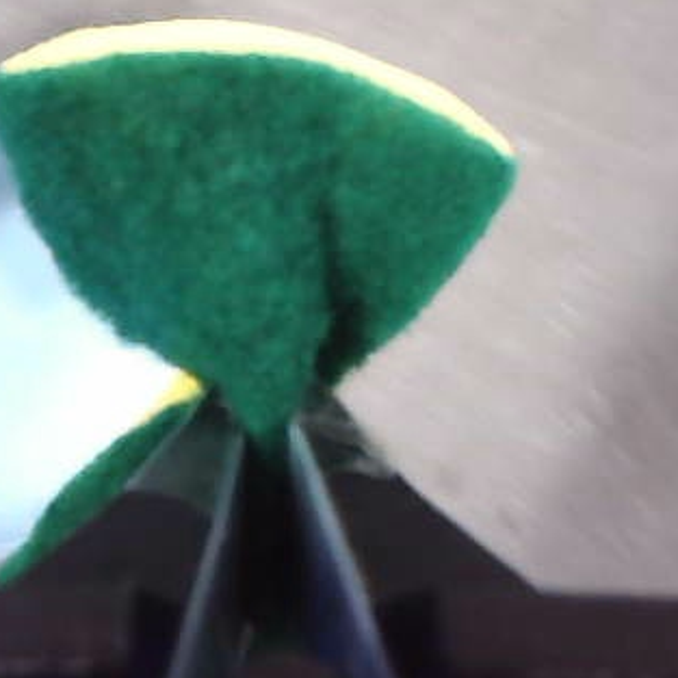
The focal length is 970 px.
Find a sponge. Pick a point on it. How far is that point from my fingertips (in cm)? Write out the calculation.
Where the fingertips would meet: pixel (265, 402), depth: about 13.4 cm
Sponge: pixel (256, 193), depth: about 11.6 cm
Forward = object depth - fingertip depth = 11.6 - 13.4 = -1.8 cm
Right of the fingertips: about -0.1 cm
Down from the fingertips: about -2.8 cm
Total distance = sqrt(forward^2 + right^2 + down^2) = sqrt((-1.8)^2 + (-0.1)^2 + (-2.8)^2) = 3.3 cm
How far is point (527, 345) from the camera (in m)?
0.39
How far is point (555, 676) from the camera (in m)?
0.05
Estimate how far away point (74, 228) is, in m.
0.12
